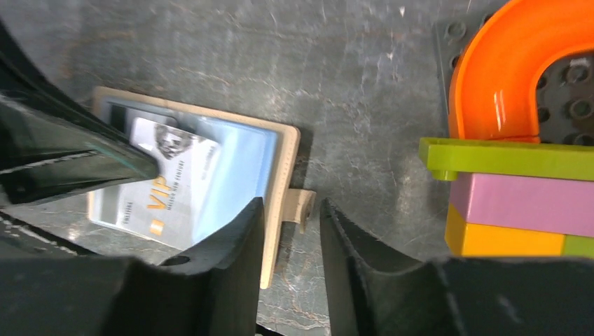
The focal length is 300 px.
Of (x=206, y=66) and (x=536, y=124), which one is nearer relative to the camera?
(x=536, y=124)

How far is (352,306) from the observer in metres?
0.072

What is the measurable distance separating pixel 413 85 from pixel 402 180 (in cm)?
5.4

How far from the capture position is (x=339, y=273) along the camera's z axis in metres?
0.091

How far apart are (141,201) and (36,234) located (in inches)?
5.12

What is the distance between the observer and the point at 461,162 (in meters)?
0.110

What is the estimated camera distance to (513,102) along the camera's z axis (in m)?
0.132

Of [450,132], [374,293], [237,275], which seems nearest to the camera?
[374,293]

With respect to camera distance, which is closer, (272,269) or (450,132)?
(450,132)

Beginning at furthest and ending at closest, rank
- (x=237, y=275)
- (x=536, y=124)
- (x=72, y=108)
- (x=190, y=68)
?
(x=190, y=68) > (x=72, y=108) > (x=536, y=124) > (x=237, y=275)

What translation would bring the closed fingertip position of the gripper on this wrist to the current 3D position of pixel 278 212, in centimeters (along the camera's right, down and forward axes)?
(-0.9, 1.0, 3.5)

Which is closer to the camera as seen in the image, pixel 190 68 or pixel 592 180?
pixel 592 180

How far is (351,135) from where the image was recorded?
0.179 m

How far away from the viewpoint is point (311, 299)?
200mm

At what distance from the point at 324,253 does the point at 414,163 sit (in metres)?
0.078

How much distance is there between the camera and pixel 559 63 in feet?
0.455

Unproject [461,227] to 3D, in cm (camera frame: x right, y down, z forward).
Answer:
(6.6, 2.3, 12.0)

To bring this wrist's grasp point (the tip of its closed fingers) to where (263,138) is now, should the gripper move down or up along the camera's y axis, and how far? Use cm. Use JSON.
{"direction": "up", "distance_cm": 3.5}

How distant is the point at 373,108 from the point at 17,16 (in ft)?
0.919

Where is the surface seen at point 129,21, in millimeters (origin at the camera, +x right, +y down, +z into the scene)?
(-116, -103, 209)

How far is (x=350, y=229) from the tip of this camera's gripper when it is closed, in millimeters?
52

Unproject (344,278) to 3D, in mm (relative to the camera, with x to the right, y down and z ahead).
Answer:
(13, 30, 83)

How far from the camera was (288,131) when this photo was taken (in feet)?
0.603

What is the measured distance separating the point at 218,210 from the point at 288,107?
0.081 meters

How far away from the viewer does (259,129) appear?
0.186 metres

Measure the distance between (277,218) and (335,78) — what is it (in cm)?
9.1

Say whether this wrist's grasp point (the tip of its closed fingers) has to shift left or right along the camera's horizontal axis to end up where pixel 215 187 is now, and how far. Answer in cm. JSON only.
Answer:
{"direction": "left", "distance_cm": 5.0}
